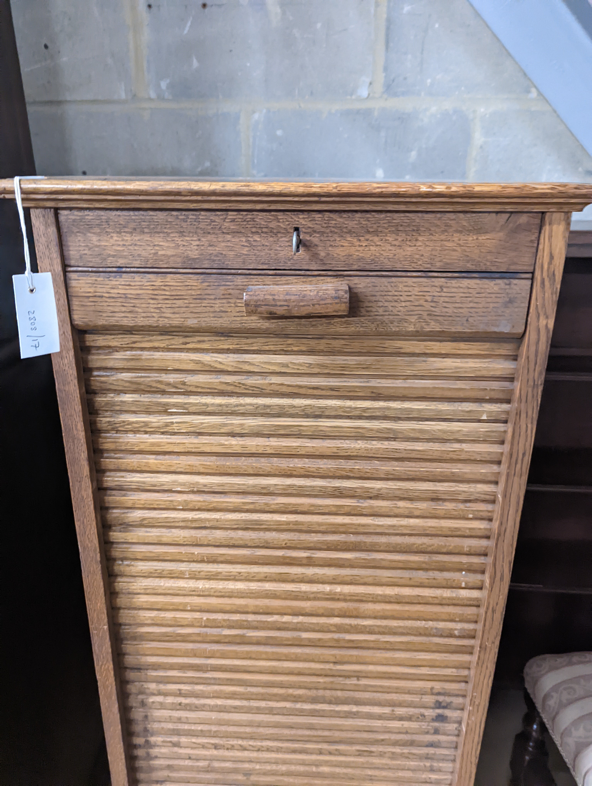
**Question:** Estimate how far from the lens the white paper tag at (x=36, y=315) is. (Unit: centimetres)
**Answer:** 49.6

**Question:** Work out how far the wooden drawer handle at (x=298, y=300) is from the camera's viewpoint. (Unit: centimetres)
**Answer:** 47.1

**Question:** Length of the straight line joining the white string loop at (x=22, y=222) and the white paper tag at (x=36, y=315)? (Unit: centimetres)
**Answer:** 7.4

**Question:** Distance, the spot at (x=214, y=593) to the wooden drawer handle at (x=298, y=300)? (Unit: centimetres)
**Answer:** 29.5

